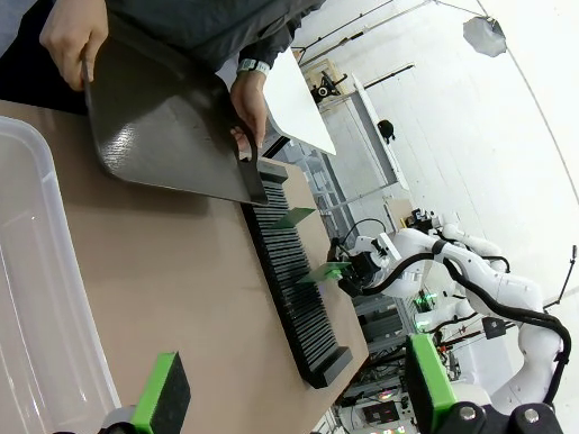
- i need the depth for the surface at (540, 2)
A) 4.63 meters
B) 1.80 meters
C) 7.42 meters
D) 2.89 meters
- D)
- The surface at (528, 37) is how far from the camera?
A) 4.49 meters
B) 2.95 meters
- B)
- Is the surface at (483, 107) at less than 1.5 meters from the camera?
A) No
B) Yes
- A)
- How far is it from the surface at (483, 107) over to the surface at (473, 196)?
A) 3.57 meters
B) 1.67 meters
C) 0.36 meters
D) 0.78 meters
- D)
